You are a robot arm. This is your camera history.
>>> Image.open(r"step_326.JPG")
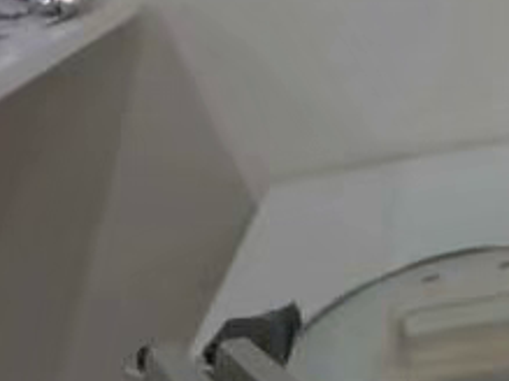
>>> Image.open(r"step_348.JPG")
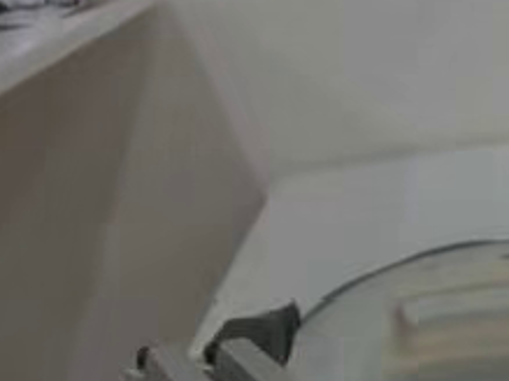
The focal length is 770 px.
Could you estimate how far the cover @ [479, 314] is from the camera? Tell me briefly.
It's roughly 39.8 centimeters from the lens.
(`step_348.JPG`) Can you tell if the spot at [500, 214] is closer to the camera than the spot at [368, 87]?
yes
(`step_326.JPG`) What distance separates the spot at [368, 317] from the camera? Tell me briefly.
It's roughly 49.5 centimeters from the lens.
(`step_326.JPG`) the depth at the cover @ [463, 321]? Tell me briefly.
38.3 centimeters from the camera.
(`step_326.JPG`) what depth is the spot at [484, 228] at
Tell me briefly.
Its depth is about 56.0 centimeters.
